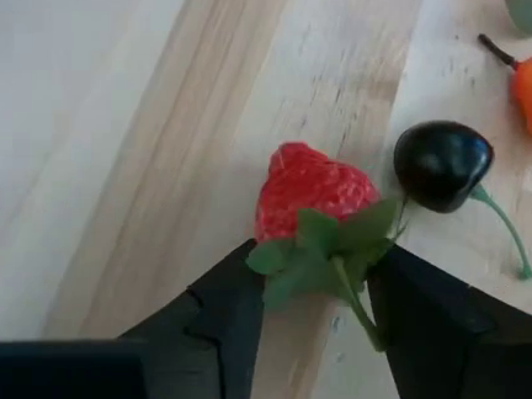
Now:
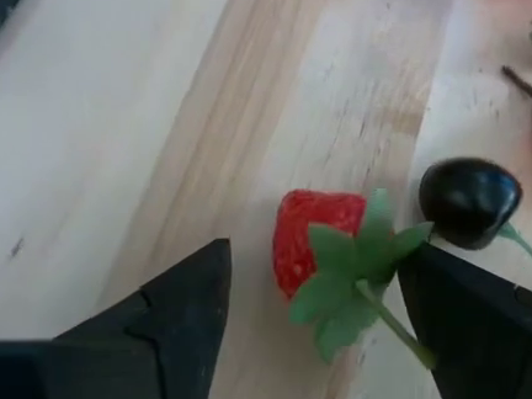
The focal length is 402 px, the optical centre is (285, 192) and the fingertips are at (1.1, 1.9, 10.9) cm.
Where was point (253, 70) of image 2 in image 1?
[228, 32]
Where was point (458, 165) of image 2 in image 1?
[433, 130]
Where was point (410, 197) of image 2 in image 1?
[385, 161]
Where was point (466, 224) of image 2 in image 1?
[438, 188]
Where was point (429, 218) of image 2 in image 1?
[402, 181]
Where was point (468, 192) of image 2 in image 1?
[441, 156]
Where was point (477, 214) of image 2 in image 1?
[449, 177]
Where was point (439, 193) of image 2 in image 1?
[412, 157]
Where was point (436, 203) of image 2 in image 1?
[410, 167]
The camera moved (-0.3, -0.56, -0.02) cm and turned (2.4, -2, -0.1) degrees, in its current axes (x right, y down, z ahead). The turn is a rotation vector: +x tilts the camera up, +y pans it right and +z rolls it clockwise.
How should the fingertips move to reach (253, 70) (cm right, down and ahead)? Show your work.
Same point in image 1: (228, 32)
Lens distortion: small, but the shift is too small to rely on once the turn is undone
Depth by eye ≈ 13.1 cm
Right of the camera = (x − centre x) × depth ÷ focal length = (253 − 285) × 13.1 ÷ 402 = -1.0 cm
Down from the camera = (y − centre y) × depth ÷ focal length = (70 − 192) × 13.1 ÷ 402 = -4.0 cm
Offset = (right, down, depth) − fingertips = (-1.0, -4.0, 13.1) − (1.1, 1.9, 10.9) = (-2.1, -5.9, 2.2) cm
Would the fingertips close on that exact spot? no
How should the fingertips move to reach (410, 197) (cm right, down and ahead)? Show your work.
Same point in image 1: (385, 161)
Lens distortion: small
With the camera's turn undone = (385, 161) rotated by (-2.4, 2, 0.1) degrees = (400, 178)
Shift in y = 178 − 197 = -19 px
Pixels from centre = 178 − 192 = -14 px
Depth = (focal length × move down − pixels from centre × move ahead) ÷ shift = (402 × (-0.56) − (-14) × (-0.02)) ÷ (-19) = (-225.12 − 0.28) ÷ (-19) = -225.4 ÷ (-19) = 11.9 cm
Right of the camera = (x − centre x) × depth ÷ focal length = (410 − 285) × 11.9 ÷ 402 = 3.7 cm
Down from the camera = (y − centre y) × depth ÷ focal length = (197 − 192) × 11.9 ÷ 402 = 0.1 cm
Offset = (right, down, depth) − fingertips = (3.7, 0.1, 11.9) − (1.1, 1.9, 10.9) = (2.6, -1.8, 1.0) cm
Would the fingertips close on that exact spot? maybe
